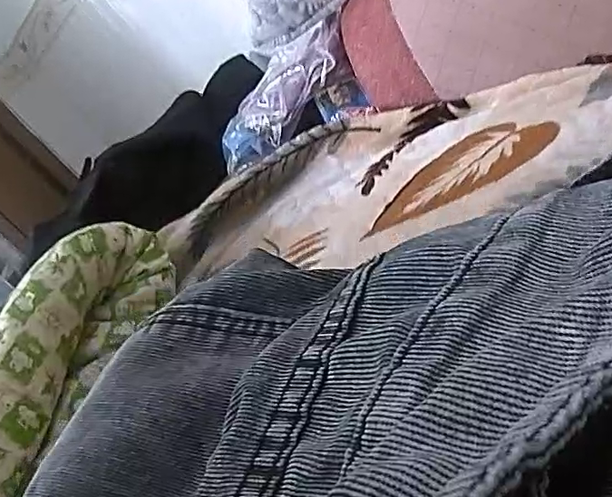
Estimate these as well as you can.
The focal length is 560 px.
The picture puts the pants at x=466, y=394 at a depth of ninety-seven millimetres.
Comparing how far the point at x=243, y=179 and the point at x=57, y=404 are from the camera, the nearer is the point at x=57, y=404.
Of the point at x=99, y=483 and the point at x=524, y=121, the one in front from the camera's view is the point at x=99, y=483.
A straight line from the pants at x=466, y=394 to the point at x=8, y=48 would be one thousand four hundred forty-one millimetres long.
Measured from the camera, the closer of the point at x=8, y=48 and the point at x=73, y=439 is the point at x=73, y=439.
The point at x=505, y=4 appears at a camera distance of four hundred eighty-five millimetres.
The direct distance between the point at x=243, y=179 and the point at x=524, y=121 works out to three hundred thirteen millimetres.
